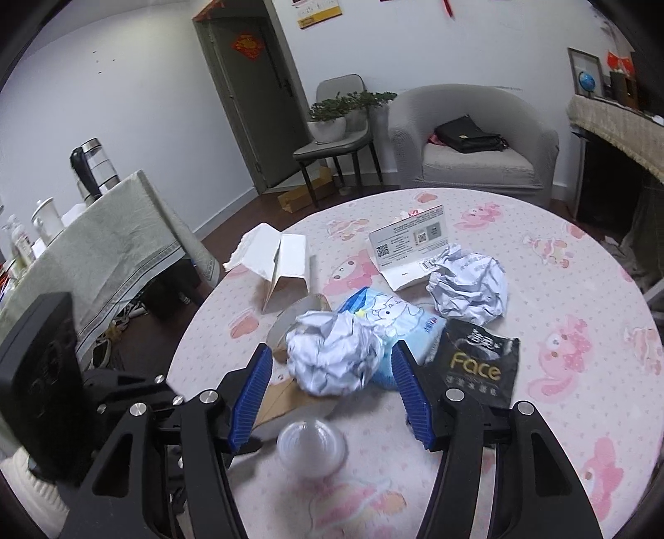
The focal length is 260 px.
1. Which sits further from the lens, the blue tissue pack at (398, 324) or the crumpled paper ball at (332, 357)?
The blue tissue pack, I'd say.
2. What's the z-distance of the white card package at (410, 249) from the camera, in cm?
Close to 22.2 cm.
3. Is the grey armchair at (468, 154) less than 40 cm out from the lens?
No
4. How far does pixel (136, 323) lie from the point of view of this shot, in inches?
Roughly 50.3 in from the viewpoint.
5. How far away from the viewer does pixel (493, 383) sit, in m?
Somewhere near 0.106 m.
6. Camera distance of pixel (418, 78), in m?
Estimated at 1.059 m.
